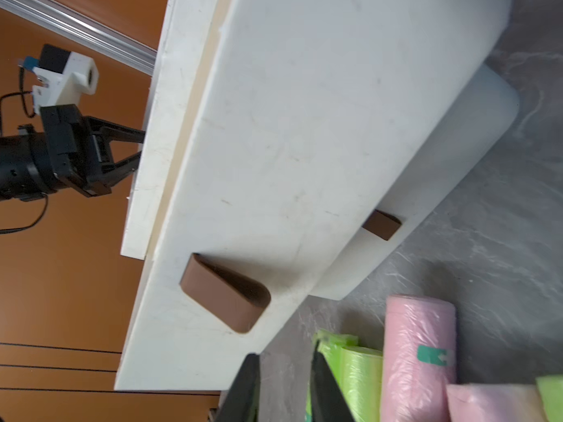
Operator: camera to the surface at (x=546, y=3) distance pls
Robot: 8.6 in.
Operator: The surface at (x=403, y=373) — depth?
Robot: 7.6 in.
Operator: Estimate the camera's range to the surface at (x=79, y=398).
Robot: 22.3 in.
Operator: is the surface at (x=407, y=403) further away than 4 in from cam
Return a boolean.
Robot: True
